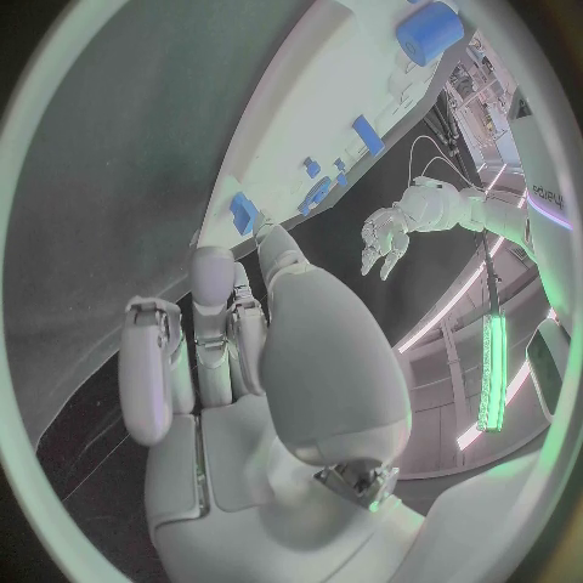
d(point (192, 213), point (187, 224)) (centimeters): 1.0
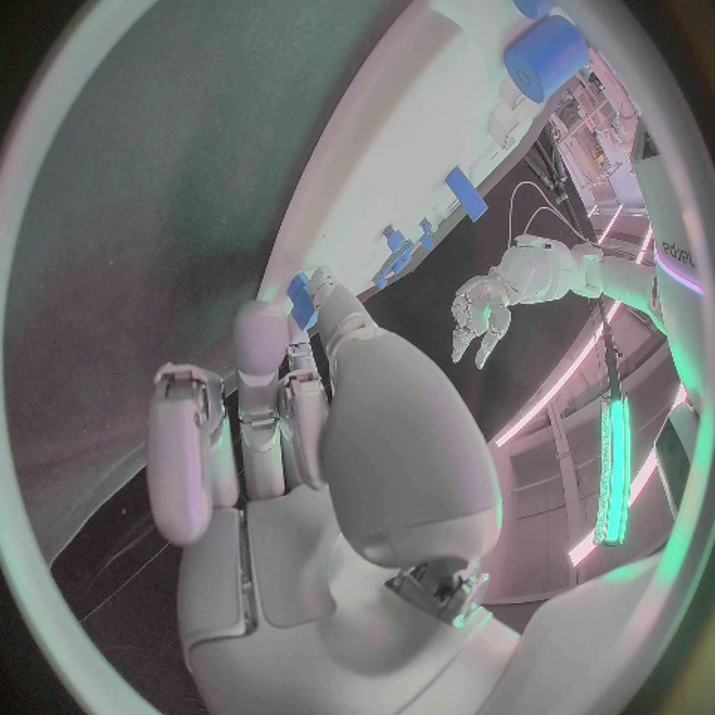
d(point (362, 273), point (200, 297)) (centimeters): 19.9
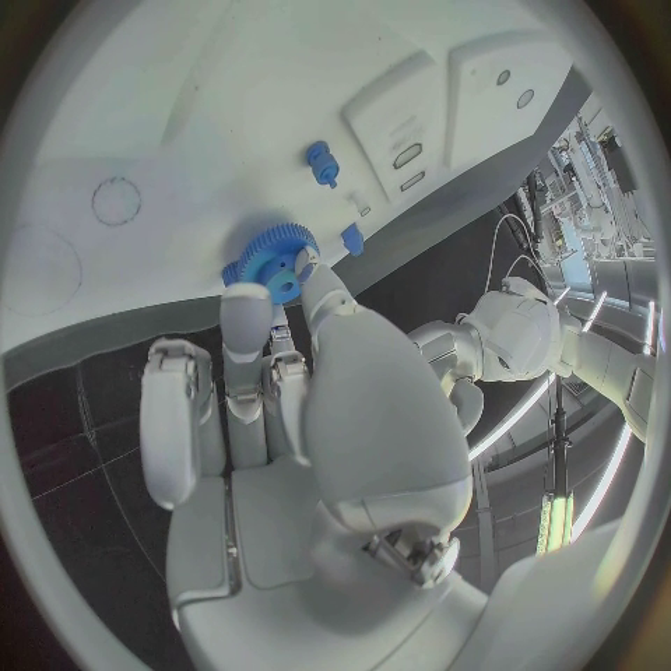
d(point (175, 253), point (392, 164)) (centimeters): 15.1
